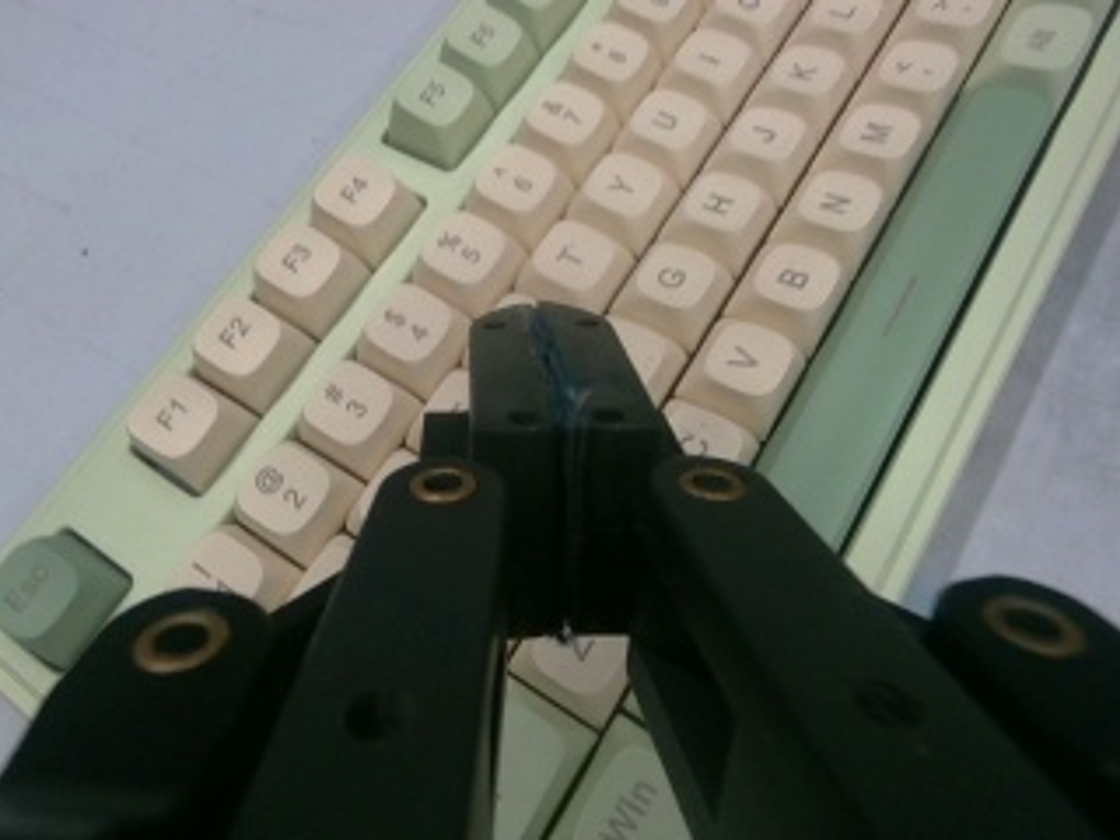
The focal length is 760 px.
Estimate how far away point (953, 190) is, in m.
0.140
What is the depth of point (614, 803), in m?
0.108
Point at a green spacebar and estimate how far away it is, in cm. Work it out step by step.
Position in the image: (831, 446)
Endpoints: (859, 279), (950, 324)
Size in pixels = sqrt((950 - 859)**2 + (324 - 279)**2) = 102 px
Physical size ~ 1.7 cm
Depth = focal length * physical size / size in pixels = 760 * 1.7 / 102 = 12.7 cm
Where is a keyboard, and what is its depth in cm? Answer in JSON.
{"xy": [775, 176], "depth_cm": 14.8}
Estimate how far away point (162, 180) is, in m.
0.222
